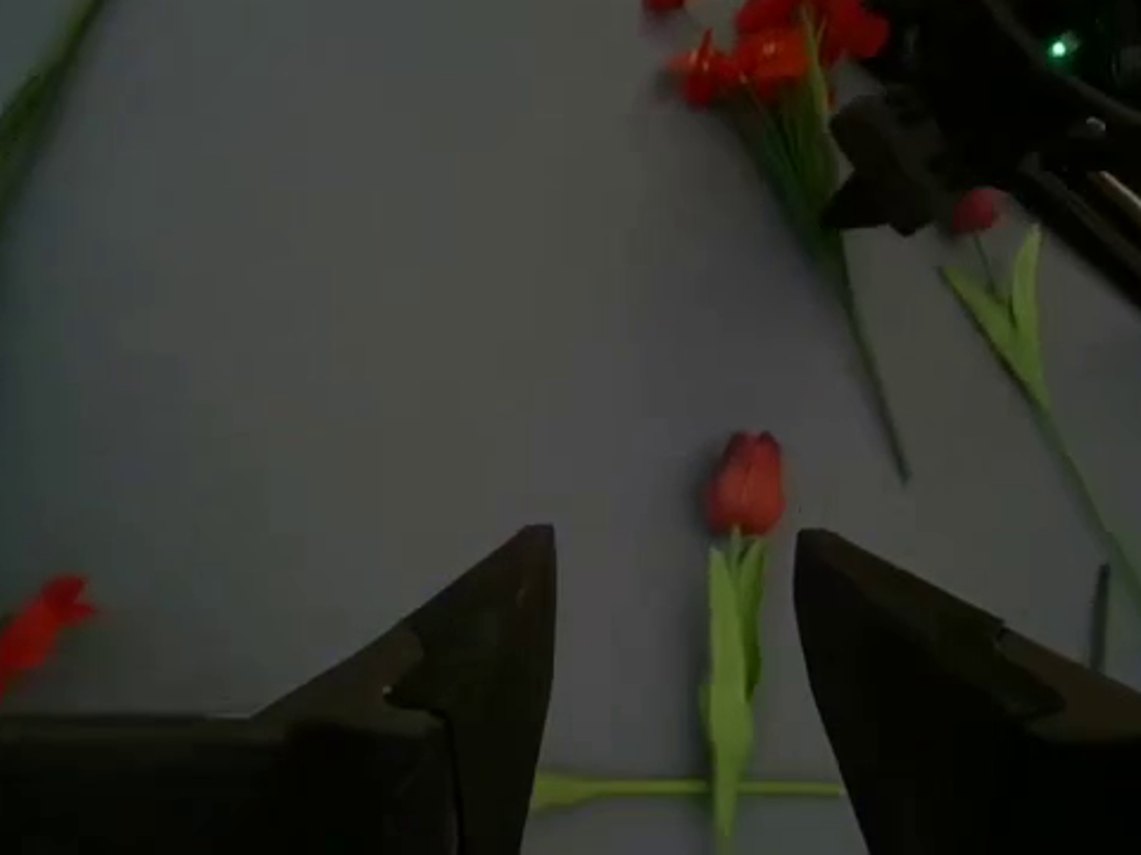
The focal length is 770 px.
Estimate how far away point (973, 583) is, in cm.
40.6
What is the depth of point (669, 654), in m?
0.308
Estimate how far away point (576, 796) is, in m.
0.267
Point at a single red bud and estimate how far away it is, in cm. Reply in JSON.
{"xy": [747, 483], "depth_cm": 31.5}
